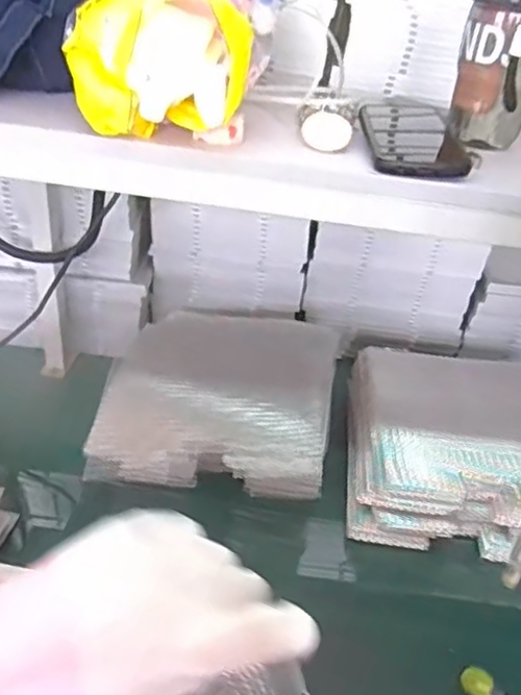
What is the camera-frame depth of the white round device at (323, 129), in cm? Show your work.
Opposite edges: (299, 132), (353, 132)
True size across the line of sight ≈ 5.0 cm
Apparent size = 353 - 299 = 54 px
Focal length ≈ 650 px
Depth = focal length * true size / apparent size = 650 * 5.0 / 54 = 60.2 cm
